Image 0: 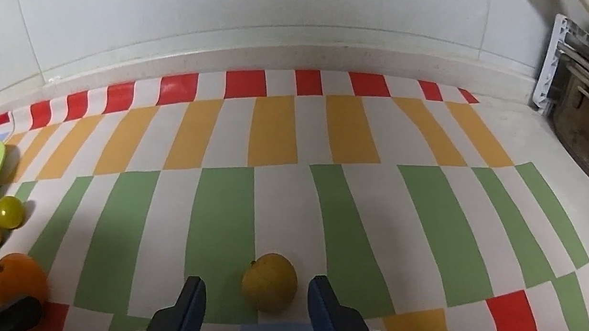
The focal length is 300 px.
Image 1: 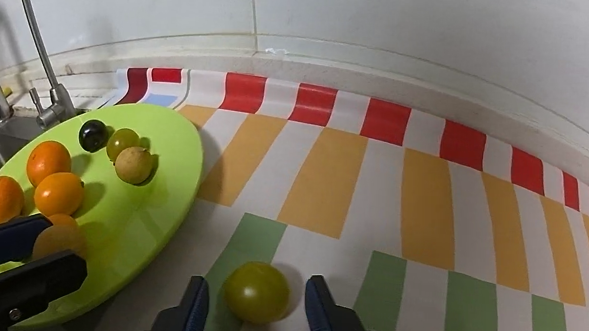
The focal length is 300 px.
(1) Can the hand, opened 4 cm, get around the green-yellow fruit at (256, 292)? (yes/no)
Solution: yes
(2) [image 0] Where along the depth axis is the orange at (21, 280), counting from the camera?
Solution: 11.9 cm or so.
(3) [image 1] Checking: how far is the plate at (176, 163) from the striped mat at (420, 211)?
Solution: The distance is about 16.1 cm.
